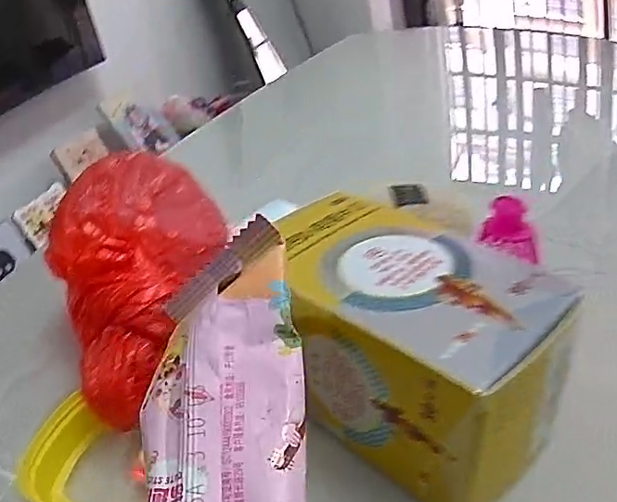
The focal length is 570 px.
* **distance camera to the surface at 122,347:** 8.1 inches.
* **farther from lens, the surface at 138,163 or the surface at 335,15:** The surface at 335,15.
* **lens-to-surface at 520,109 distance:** 21.7 inches.
